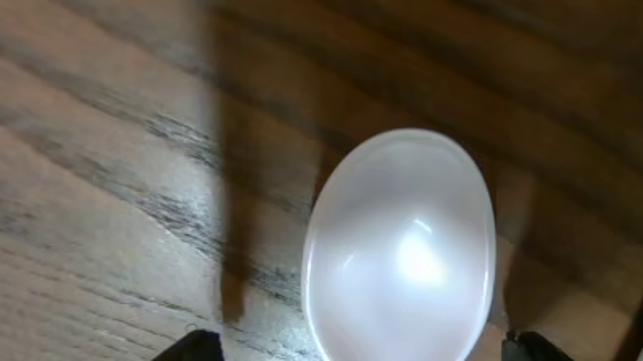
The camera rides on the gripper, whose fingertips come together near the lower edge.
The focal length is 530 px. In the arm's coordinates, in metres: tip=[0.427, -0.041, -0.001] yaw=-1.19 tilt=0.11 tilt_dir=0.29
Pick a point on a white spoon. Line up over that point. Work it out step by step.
White spoon: pixel (398, 254)
Where the gripper would land: (350, 359)
Gap right in the image ≈ 0.008 m
Gap up in the image ≈ 0.020 m
Image right, in the arm's axes = (cos(yaw), sin(yaw)) = (cos(-1.19), sin(-1.19)) = (0.372, -0.928)
Image up, in the arm's axes = (-sin(yaw), cos(yaw)) = (0.928, 0.372)
Move = gap right × image right + gap up × image up = 0.008 × (0.372, -0.928) + 0.020 × (0.928, 0.372) = (0.022, 0.000) m
Goal = tip + move = (0.427, -0.041) + (0.022, 0.000) = (0.449, -0.041) m
Length of the move = √(0.022² + 0.000²) = 0.022 m
Lined up before the move (within 0.02 m)? 0.022 ≥ 0.02, so no
